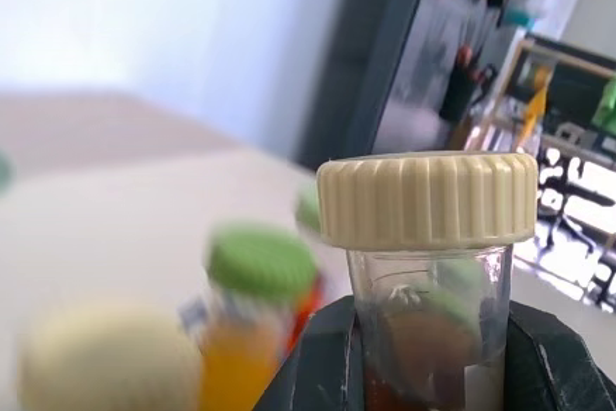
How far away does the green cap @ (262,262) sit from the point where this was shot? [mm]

174 millimeters.

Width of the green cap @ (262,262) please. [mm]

36 millimeters.

